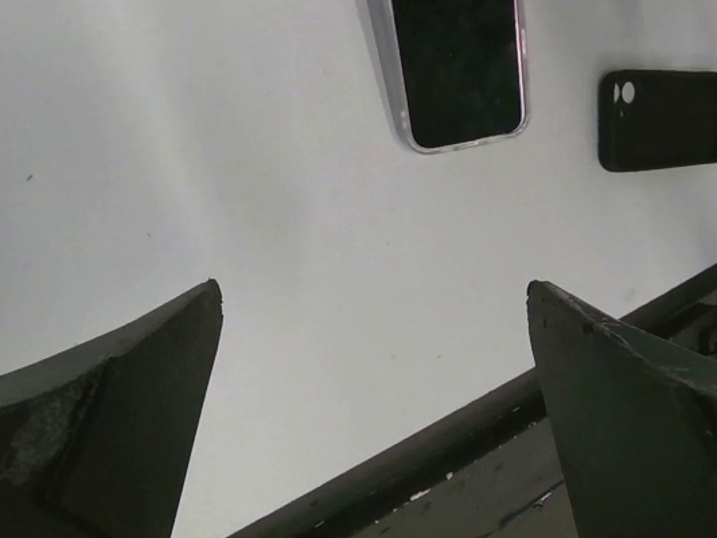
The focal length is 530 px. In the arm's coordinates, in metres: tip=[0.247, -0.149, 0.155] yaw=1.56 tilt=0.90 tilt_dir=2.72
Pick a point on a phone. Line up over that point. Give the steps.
Phone: pixel (455, 27)
Going straight down, the gripper lands at: (251, 246)
Offset right in the image: about 0.123 m
Offset up in the image: about 0.126 m
Image right, in the arm's axes = (cos(yaw), sin(yaw)) = (cos(1.56), sin(1.56)) = (0.011, 1.000)
Image up, in the arm's axes = (-sin(yaw), cos(yaw)) = (-1.000, 0.011)
Move = offset right * image right + offset up * image up = 0.123 * (0.011, 1.000) + 0.126 * (-1.000, 0.011) = (-0.125, 0.124) m
Target = tip + move = (0.247, -0.149) + (-0.125, 0.124) = (0.122, -0.025) m
Length of the move = sqrt((-0.125)^2 + 0.124^2) = 0.176 m
Lined up already (within 0.02 m)? 0.176 >= 0.02, so no
